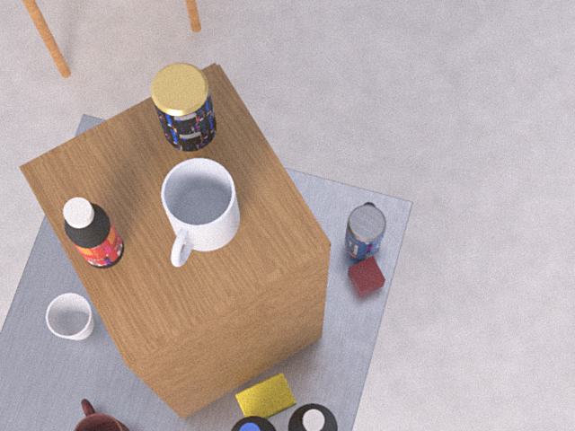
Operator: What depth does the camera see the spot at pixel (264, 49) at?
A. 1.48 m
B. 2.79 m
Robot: B.
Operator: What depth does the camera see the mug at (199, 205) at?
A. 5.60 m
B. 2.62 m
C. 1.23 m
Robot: C.
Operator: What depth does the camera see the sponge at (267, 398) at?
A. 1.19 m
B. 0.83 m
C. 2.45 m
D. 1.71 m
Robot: D.
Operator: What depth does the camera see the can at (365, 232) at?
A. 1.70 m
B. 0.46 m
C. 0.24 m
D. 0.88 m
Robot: A.
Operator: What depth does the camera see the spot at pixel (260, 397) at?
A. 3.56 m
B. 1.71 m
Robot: B.
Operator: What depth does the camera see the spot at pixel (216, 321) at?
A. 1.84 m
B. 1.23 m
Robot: B.
